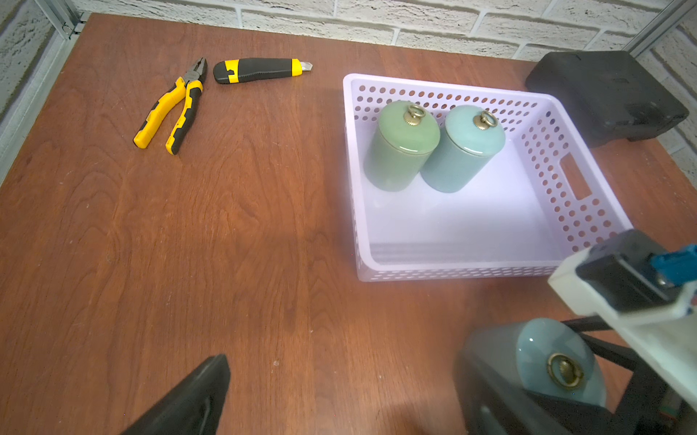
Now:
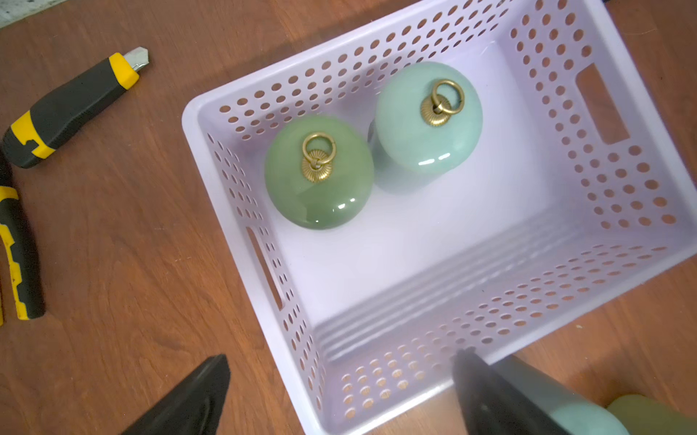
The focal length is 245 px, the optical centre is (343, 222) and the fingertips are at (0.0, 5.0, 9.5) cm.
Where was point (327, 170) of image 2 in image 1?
[418, 121]
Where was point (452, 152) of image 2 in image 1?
[486, 143]
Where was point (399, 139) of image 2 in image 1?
[458, 129]
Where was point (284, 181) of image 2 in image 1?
[391, 118]
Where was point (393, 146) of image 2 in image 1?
[453, 132]
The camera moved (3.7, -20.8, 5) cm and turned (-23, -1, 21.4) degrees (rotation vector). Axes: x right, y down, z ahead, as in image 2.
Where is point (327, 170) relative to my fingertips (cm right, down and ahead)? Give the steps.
Same point in image 1: (418, 121)
Lens distortion: small
Without the rotation = (418, 121) rotated by (23, 1, -21.4) degrees = (370, -58)
Disparity in y = -58 - 170 = -228 px
Pixels from centre = -58 - 222 = -280 px
Depth = (focal length * move down - pixels from centre * move ahead) / disparity = (245 * (-20.8) - (-280) * 5) / (-228) = (-5096 - (-1400)) / (-228) = -3696 / (-228) = 16.2 cm
Right of the camera = (x - centre x) * depth / focal length = (327 - 343) * 16.2 / 245 = -1.1 cm
Down from the camera = (y - centre y) * depth / focal length = (170 - 222) * 16.2 / 245 = -3.4 cm
Offset = (right, down, depth) - fingertips = (-1.1, -3.4, 16.2) - (0.0, 5.0, 9.5) = (-1.1, -8.4, 6.7) cm
Between the fingers? no
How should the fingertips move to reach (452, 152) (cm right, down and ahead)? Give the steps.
Same point in image 1: (486, 143)
Lens distortion: small
Without the rotation = (486, 143) rotated by (23, 1, -21.4) degrees = (465, -62)
Disparity in y = -62 - 152 = -214 px
Pixels from centre = -62 - 222 = -284 px
Depth = (focal length * move down - pixels from centre * move ahead) / disparity = (245 * (-20.8) - (-284) * 5) / (-214) = (-5096 - (-1420)) / (-214) = -3676 / (-214) = 17.2 cm
Right of the camera: about 7.7 cm
Down from the camera: about -4.7 cm
Offset = (right, down, depth) - fingertips = (7.7, -4.7, 17.2) - (0.0, 5.0, 9.5) = (7.7, -9.7, 7.7) cm
Between the fingers? no
